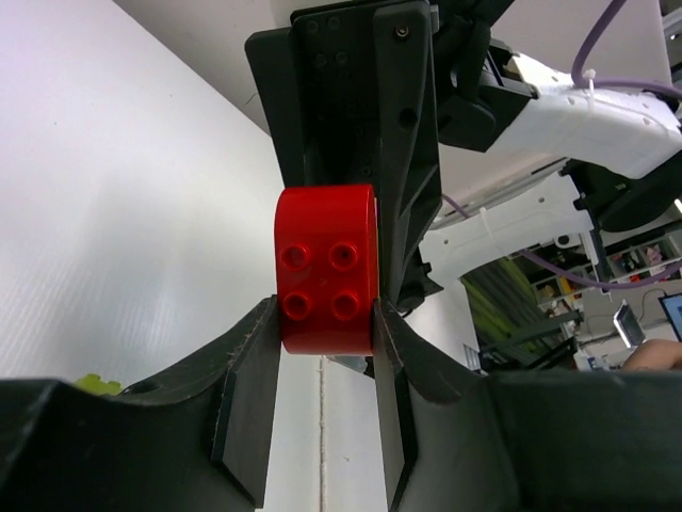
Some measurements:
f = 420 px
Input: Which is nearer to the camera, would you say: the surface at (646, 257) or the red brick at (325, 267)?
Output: the red brick at (325, 267)
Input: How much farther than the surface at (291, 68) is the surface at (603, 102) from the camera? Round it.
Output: 14 cm
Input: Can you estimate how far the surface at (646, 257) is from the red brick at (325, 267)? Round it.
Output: 507 cm
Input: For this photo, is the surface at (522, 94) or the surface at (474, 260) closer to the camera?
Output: the surface at (522, 94)
